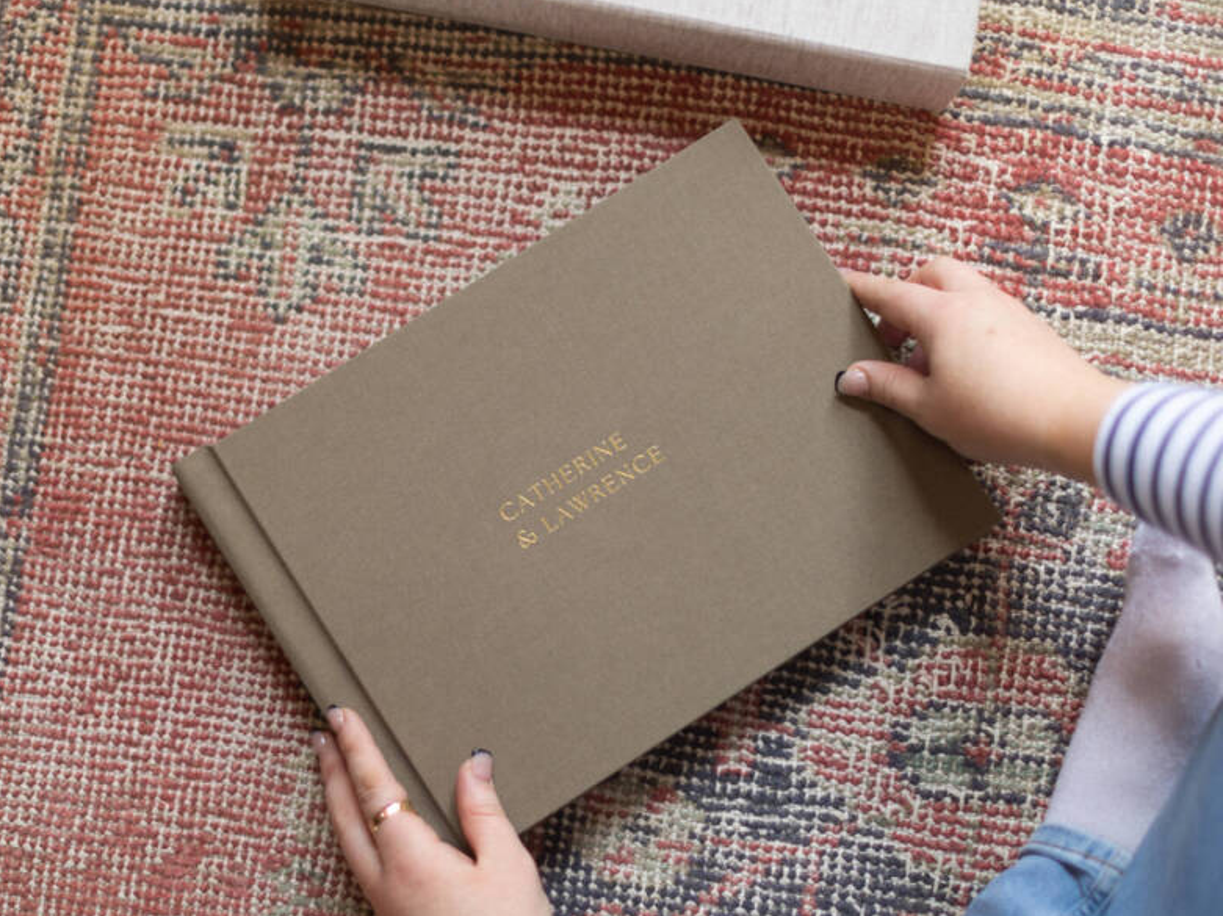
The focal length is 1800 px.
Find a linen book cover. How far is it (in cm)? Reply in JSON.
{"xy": [583, 492], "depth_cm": 85.3}
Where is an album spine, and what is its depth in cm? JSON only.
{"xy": [293, 614], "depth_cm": 85.4}
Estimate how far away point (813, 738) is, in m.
0.88
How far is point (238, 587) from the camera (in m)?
0.88
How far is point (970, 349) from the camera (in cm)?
82.9
